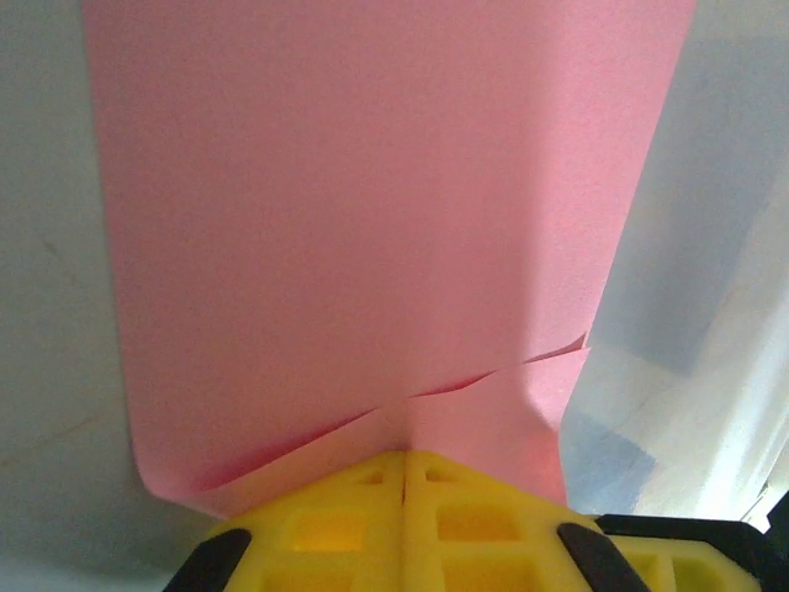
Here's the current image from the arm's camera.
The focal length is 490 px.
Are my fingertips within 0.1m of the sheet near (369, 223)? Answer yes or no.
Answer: yes
